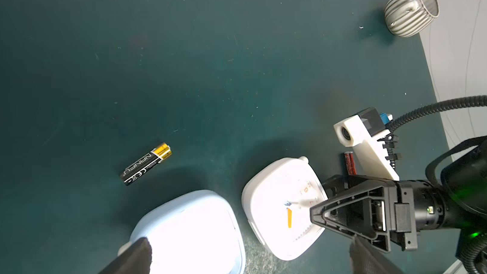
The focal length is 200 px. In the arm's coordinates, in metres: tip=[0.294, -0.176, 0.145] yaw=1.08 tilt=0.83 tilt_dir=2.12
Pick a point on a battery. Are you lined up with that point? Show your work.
Battery: at (145, 165)
Where the gripper would land if it went straight down: (199, 222)
Gap right in the picture ~ -0.046 m
Gap up in the picture ~ 0.048 m
Picture right, in the arm's axes = (cos(yaw), sin(yaw)) = (cos(1.08), sin(1.08)) = (0.471, 0.882)
Picture up, in the arm's axes = (-sin(yaw), cos(yaw)) = (-0.882, 0.471)
Move = gap right * picture right + gap up * picture up = -0.046 * (0.471, 0.882) + 0.048 * (-0.882, 0.471) = (-0.064, -0.018) m
New position = tip + move = (0.294, -0.176) + (-0.064, -0.018) = (0.230, -0.194) m
Distance to move = sqrt((-0.064)**2 + (-0.018)**2) = 0.066 m
Lined up (within 0.02 m)? 0.066 >= 0.02, so no
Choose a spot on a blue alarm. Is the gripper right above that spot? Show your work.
Blue alarm: at (189, 253)
Where the gripper would land if it went straight down: (199, 222)
Gap right in the picture ~ -0.007 m
Gap up in the picture ~ -0.022 m
Picture right, in the arm's axes = (cos(yaw), sin(yaw)) = (cos(1.08), sin(1.08)) = (0.471, 0.882)
Picture up, in the arm's axes = (-sin(yaw), cos(yaw)) = (-0.882, 0.471)
Move = gap right * picture right + gap up * picture up = -0.007 * (0.471, 0.882) + (-0.022) * (-0.882, 0.471) = (0.016, -0.017) m
New position = tip + move = (0.294, -0.176) + (0.016, -0.017) = (0.310, -0.193) m
Distance to move = sqrt(0.016**2 + (-0.017)**2) = 0.023 m
Lined up (within 0.02 m)? 0.023 >= 0.02, so no
